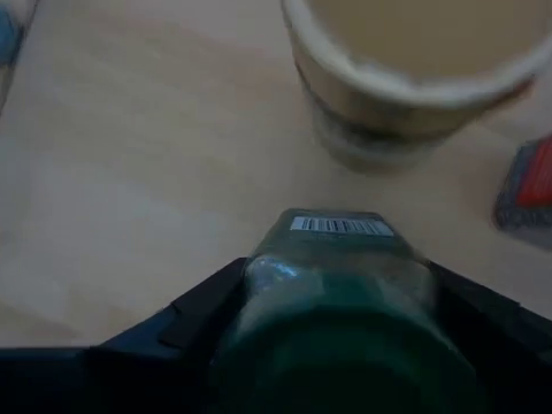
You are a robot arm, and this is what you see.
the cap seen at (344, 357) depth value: 6 cm
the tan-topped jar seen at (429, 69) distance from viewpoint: 7 cm
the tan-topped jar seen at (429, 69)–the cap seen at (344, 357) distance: 5 cm
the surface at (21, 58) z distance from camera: 21 cm
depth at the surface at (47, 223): 20 cm
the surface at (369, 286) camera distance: 6 cm
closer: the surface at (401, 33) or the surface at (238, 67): the surface at (401, 33)
